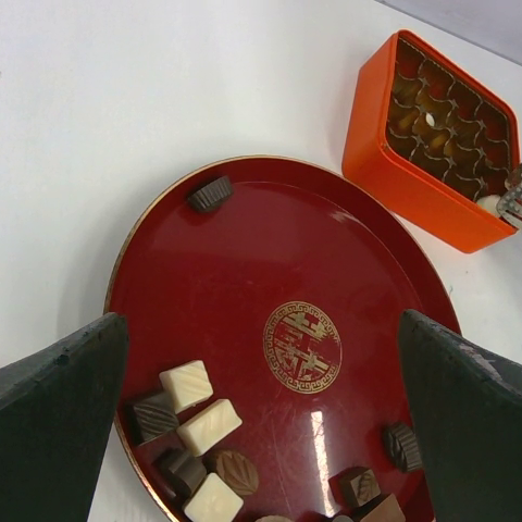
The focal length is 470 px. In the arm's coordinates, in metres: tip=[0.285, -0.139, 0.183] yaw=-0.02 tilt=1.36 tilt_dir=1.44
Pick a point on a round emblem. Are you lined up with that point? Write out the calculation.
Round emblem: at (302, 350)
Going straight down, the gripper lands at: (141, 397)
Error right in the image ~ 0.119 m
Error up in the image ~ 0.045 m
Image right, in the arm's axes = (cos(yaw), sin(yaw)) = (cos(-0.02), sin(-0.02)) = (1.000, -0.020)
Image up, in the arm's axes = (-sin(yaw), cos(yaw)) = (0.020, 1.000)
Move = error right * image right + error up * image up = 0.119 * (1.000, -0.020) + 0.045 * (0.020, 1.000) = (0.120, 0.043) m
Goal = tip + move = (0.285, -0.139) + (0.120, 0.043) = (0.405, -0.096) m
Length of the move = sqrt(0.120**2 + 0.043**2) = 0.127 m
Lined up (within 0.02 m)? 0.127 >= 0.02, so no
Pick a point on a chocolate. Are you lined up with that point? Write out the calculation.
Chocolate: at (226, 461)
Going straight down, the gripper lands at: (141, 397)
Error right in the image ~ 0.055 m
Error up in the image ~ -0.034 m
Image right, in the arm's axes = (cos(yaw), sin(yaw)) = (cos(-0.02), sin(-0.02)) = (1.000, -0.020)
Image up, in the arm's axes = (-sin(yaw), cos(yaw)) = (0.020, 1.000)
Move = error right * image right + error up * image up = 0.055 * (1.000, -0.020) + (-0.034) * (0.020, 1.000) = (0.054, -0.035) m
Goal = tip + move = (0.285, -0.139) + (0.054, -0.035) = (0.339, -0.174) m
Length of the move = sqrt(0.054**2 + (-0.035)**2) = 0.064 m
Lined up (within 0.02 m)? 0.064 >= 0.02, so no
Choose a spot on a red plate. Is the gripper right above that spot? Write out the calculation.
Red plate: at (296, 271)
Going straight down, the gripper lands at: (141, 397)
Error right in the image ~ 0.115 m
Error up in the image ~ 0.109 m
Image right, in the arm's axes = (cos(yaw), sin(yaw)) = (cos(-0.02), sin(-0.02)) = (1.000, -0.020)
Image up, in the arm's axes = (-sin(yaw), cos(yaw)) = (0.020, 1.000)
Move = error right * image right + error up * image up = 0.115 * (1.000, -0.020) + 0.109 * (0.020, 1.000) = (0.117, 0.107) m
Goal = tip + move = (0.285, -0.139) + (0.117, 0.107) = (0.402, -0.032) m
Length of the move = sqrt(0.117**2 + 0.107**2) = 0.159 m
Lined up (within 0.02 m)? 0.159 >= 0.02, so no
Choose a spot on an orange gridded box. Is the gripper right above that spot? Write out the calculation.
Orange gridded box: at (431, 152)
Going straight down, the gripper lands at: (141, 397)
Error right in the image ~ 0.258 m
Error up in the image ~ 0.257 m
Image right, in the arm's axes = (cos(yaw), sin(yaw)) = (cos(-0.02), sin(-0.02)) = (1.000, -0.020)
Image up, in the arm's axes = (-sin(yaw), cos(yaw)) = (0.020, 1.000)
Move = error right * image right + error up * image up = 0.258 * (1.000, -0.020) + 0.257 * (0.020, 1.000) = (0.263, 0.252) m
Goal = tip + move = (0.285, -0.139) + (0.263, 0.252) = (0.548, 0.113) m
Length of the move = sqrt(0.263**2 + 0.252**2) = 0.364 m
Lined up (within 0.02 m)? 0.364 >= 0.02, so no
